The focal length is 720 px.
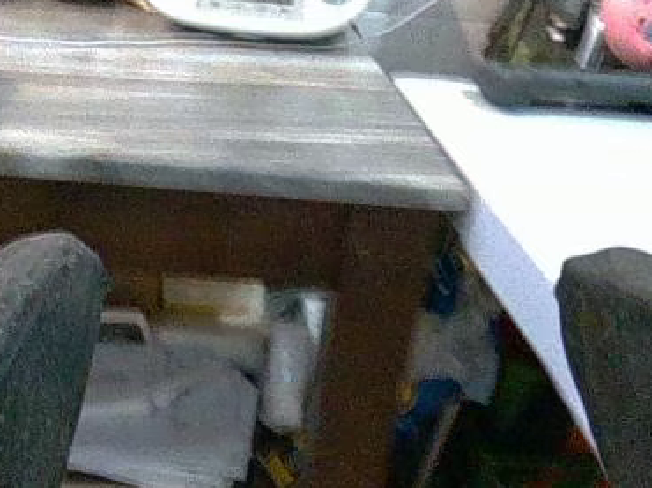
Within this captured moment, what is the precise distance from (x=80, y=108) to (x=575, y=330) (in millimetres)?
452

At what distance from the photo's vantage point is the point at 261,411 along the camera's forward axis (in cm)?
96.6

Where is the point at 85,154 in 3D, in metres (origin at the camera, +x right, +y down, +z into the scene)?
(-0.140, -0.052, 0.407)

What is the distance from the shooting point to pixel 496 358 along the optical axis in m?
0.889

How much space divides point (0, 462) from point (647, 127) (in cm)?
64.2

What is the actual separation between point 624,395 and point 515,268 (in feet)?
0.947

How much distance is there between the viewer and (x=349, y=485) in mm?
577

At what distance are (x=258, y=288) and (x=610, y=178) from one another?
671mm

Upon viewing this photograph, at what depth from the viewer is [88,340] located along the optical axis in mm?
94

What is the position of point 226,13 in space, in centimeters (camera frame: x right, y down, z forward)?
(-10.5, -24.1, 74.6)

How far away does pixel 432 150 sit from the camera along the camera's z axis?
1.614ft

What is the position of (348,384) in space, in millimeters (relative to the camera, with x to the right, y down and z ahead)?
(16, 104, 527)

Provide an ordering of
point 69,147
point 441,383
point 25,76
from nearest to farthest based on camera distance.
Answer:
point 69,147 → point 25,76 → point 441,383

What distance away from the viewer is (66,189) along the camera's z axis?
41.9 centimetres

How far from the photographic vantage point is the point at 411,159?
469mm

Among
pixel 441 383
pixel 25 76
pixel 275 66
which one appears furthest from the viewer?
pixel 441 383

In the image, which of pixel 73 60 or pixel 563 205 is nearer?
pixel 563 205

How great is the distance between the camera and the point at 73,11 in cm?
84.7

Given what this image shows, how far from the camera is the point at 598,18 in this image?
72.7 cm

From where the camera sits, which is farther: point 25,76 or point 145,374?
point 145,374

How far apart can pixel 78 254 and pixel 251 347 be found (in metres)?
0.929

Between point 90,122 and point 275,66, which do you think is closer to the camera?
point 90,122

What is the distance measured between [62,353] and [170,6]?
725 millimetres
